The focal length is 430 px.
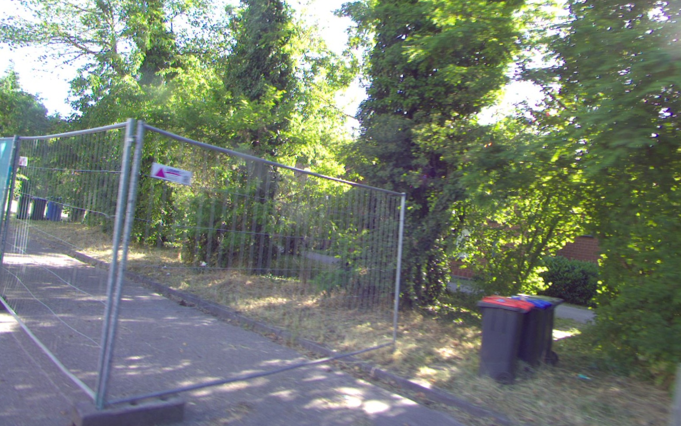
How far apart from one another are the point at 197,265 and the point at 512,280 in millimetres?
7688

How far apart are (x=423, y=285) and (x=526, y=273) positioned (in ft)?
13.6

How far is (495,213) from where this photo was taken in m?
5.76

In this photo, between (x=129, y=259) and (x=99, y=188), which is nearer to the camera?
(x=129, y=259)

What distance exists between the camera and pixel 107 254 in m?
10.7

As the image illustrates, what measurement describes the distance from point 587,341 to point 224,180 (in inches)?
330

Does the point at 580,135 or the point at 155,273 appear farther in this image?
the point at 155,273

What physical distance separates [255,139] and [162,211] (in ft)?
12.0

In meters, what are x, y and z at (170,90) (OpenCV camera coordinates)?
(-4.23, -2.93, 10.89)

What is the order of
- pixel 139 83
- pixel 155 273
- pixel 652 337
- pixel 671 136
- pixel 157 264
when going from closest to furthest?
pixel 671 136, pixel 652 337, pixel 155 273, pixel 157 264, pixel 139 83

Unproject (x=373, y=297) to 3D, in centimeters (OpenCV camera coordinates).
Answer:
(60, 150, 793)

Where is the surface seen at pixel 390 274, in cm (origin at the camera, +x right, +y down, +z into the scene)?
(82, 97, 703)

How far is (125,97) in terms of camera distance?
10701 millimetres

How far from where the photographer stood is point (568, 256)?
2043 cm

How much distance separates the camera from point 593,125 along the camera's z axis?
4172mm

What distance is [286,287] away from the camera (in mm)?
8755

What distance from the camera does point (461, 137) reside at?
25.0ft

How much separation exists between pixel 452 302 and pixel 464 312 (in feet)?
3.13

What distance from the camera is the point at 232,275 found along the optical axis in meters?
9.23

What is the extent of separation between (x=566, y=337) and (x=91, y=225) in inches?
574

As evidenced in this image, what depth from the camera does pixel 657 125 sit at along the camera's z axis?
4.17 m

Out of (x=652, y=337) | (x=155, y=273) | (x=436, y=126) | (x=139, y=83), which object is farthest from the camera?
(x=139, y=83)

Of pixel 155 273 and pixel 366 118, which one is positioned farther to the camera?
pixel 155 273
